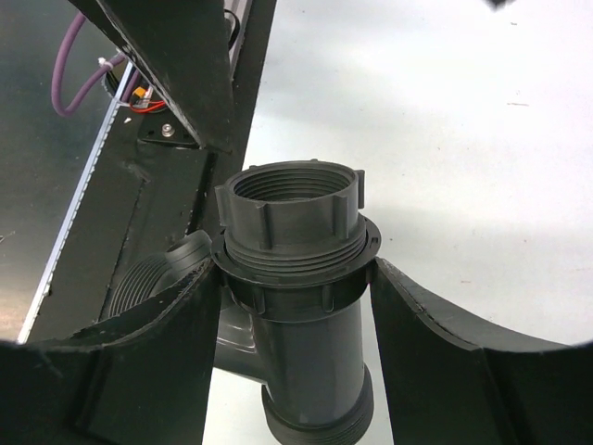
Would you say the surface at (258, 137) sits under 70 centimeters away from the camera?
Yes.

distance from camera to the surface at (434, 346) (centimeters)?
8.1 centimeters.

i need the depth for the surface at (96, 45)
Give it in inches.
18.4 inches.

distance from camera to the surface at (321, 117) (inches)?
16.8 inches.

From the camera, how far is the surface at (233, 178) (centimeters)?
15.0 centimeters.

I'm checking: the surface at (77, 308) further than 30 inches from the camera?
No.

